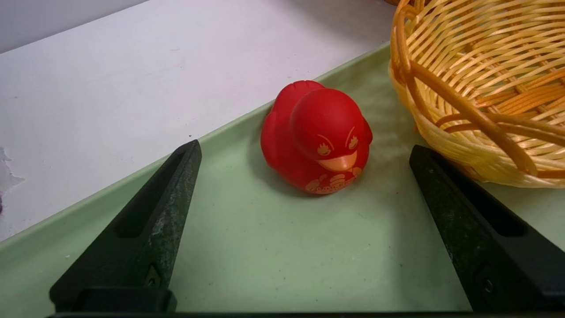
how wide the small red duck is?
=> Roughly 46 millimeters.
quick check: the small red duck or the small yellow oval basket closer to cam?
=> The small red duck.
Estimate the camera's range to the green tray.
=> Roughly 111 millimeters.
